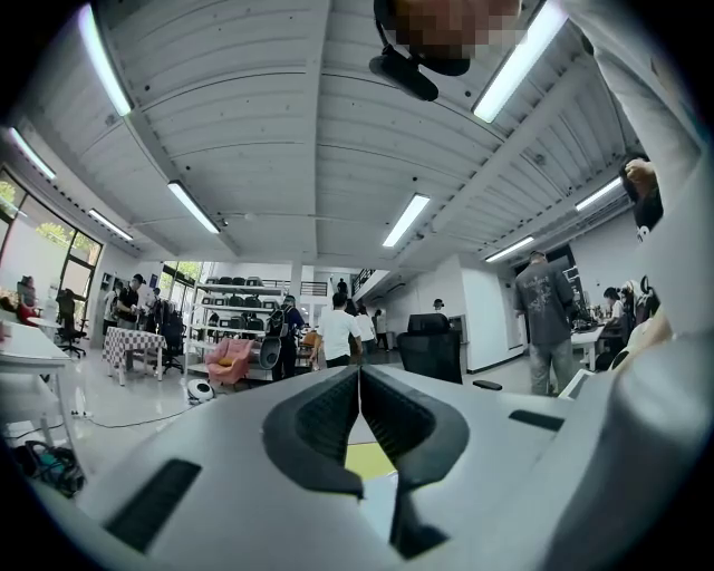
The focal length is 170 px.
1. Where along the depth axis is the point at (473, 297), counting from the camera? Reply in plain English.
It's 3.43 m away.
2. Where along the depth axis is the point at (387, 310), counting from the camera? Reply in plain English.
It's 6.48 m away.
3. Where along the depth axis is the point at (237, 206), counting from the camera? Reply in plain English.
It's 2.21 m away.
